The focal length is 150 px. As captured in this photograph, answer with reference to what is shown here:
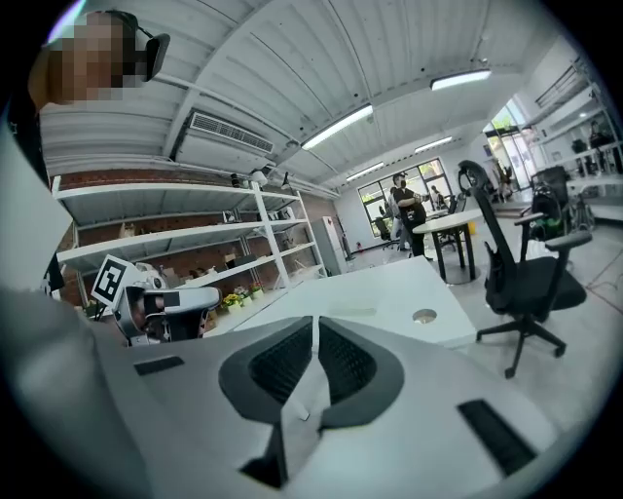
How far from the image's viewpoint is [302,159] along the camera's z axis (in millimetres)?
3144

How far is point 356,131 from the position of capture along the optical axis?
8.297 ft

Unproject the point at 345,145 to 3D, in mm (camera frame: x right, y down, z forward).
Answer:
(754, -2368, 3010)

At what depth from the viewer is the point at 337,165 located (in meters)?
3.937

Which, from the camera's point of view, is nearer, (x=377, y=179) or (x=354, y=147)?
(x=354, y=147)

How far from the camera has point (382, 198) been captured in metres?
5.289

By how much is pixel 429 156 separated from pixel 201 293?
6655mm

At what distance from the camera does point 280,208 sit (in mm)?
2831

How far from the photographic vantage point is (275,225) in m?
2.007

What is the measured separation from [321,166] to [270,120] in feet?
7.234

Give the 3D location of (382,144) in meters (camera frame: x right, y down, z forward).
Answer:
(1.845, -2.722, 3.248)

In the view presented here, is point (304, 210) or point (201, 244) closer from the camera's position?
point (201, 244)

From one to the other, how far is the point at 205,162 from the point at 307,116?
1.695 meters

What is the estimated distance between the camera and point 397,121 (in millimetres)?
2316

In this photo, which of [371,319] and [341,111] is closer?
[371,319]

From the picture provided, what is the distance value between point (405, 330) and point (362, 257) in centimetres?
477.7

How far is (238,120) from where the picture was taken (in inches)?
60.79
